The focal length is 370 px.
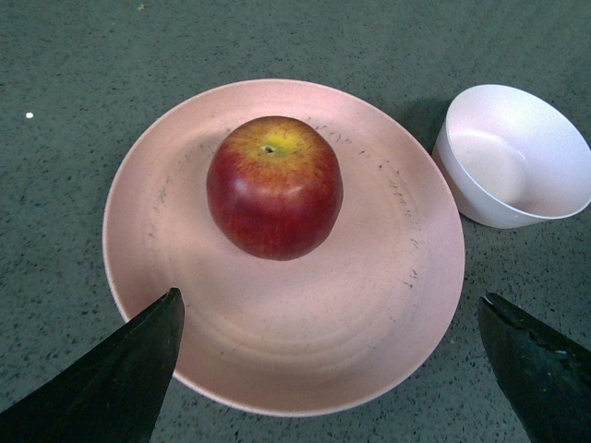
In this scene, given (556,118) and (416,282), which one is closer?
(416,282)

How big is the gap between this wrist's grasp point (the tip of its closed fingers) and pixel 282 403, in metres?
0.11

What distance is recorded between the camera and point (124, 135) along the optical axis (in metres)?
0.27

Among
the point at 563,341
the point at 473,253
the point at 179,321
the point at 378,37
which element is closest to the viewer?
the point at 563,341

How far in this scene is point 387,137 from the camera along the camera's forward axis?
0.28 metres

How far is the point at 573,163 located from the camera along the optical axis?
0.28 meters

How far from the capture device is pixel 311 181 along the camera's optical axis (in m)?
0.19

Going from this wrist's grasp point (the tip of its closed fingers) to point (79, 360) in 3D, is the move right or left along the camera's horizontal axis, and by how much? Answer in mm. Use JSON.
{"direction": "left", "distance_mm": 52}

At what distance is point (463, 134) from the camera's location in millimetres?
317

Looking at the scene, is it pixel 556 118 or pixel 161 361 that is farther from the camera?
pixel 556 118

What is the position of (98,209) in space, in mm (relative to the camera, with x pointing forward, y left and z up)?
(236, 127, 11)

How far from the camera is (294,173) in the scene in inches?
7.31

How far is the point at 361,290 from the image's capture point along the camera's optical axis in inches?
9.37

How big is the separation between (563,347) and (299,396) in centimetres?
14.5

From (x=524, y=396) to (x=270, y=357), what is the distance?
0.15 metres

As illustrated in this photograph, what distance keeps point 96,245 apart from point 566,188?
1.080 feet

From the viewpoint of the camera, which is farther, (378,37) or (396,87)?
(378,37)

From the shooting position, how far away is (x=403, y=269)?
24.6 cm

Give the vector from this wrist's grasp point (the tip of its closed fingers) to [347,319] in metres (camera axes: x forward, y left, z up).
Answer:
(0.127, -0.024, -0.036)

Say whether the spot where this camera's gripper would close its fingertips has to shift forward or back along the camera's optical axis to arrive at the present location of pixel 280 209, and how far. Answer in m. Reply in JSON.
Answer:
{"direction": "forward", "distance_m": 0.082}

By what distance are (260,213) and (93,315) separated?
0.11 m

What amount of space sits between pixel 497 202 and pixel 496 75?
206 mm

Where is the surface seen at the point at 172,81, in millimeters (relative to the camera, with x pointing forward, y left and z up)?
(296, 99, 117)

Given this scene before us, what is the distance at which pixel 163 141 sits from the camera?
0.25m

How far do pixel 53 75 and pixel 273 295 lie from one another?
239 mm

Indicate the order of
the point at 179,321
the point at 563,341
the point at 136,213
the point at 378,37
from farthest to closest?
the point at 378,37
the point at 136,213
the point at 179,321
the point at 563,341

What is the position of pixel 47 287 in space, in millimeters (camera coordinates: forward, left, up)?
(209, 142, -35)
